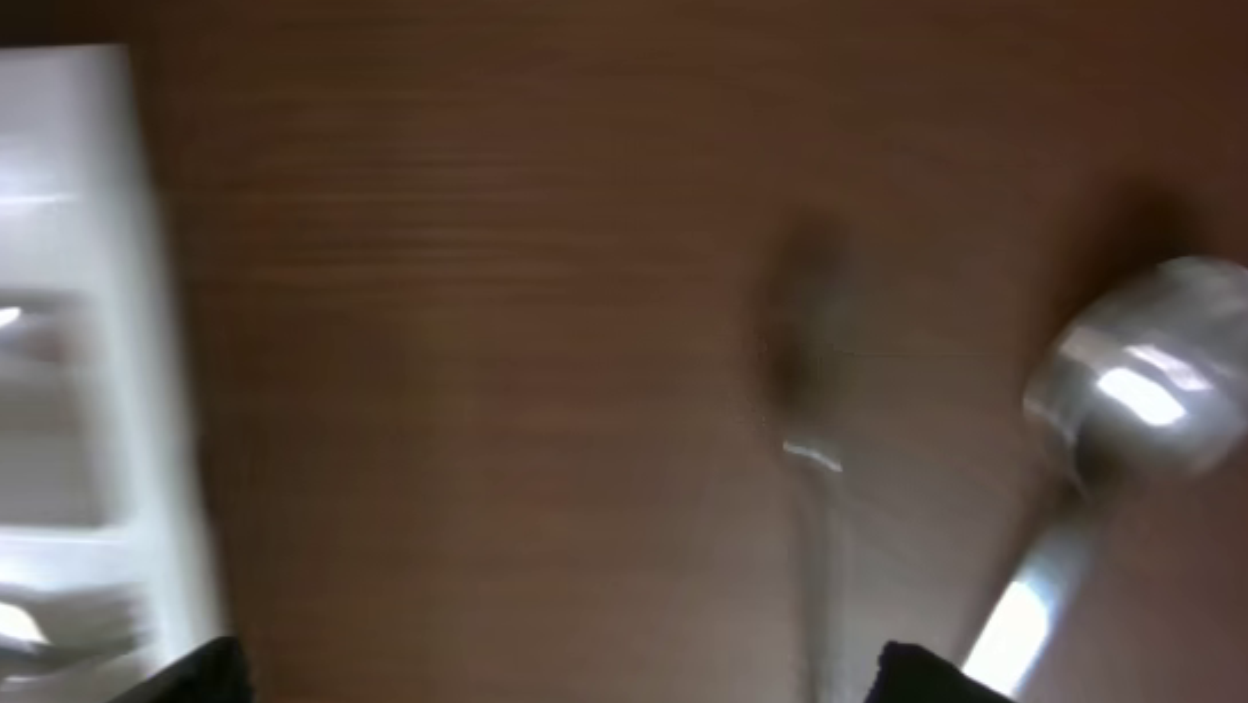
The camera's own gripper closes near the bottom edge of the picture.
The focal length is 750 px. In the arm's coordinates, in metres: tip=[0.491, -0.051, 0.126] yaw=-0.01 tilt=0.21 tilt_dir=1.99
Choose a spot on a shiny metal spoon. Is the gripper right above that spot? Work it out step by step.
Shiny metal spoon: pixel (1166, 376)
Where the gripper would land: (602, 416)
Gap right in the image: about 0.156 m
Gap up in the image: about 0.017 m
Image right, in the arm's axes = (cos(yaw), sin(yaw)) = (cos(-0.01), sin(-0.01)) = (1.000, -0.010)
Image up, in the arm's axes = (-sin(yaw), cos(yaw)) = (0.010, 1.000)
Move = gap right * image right + gap up * image up = 0.156 * (1.000, -0.010) + 0.017 * (0.010, 1.000) = (0.156, 0.015) m
New position = tip + move = (0.491, -0.051) + (0.156, 0.015) = (0.647, -0.036) m
Length of the move = sqrt(0.156^2 + 0.015^2) = 0.157 m
Lined up (within 0.02 m)? 0.157 >= 0.02, so no
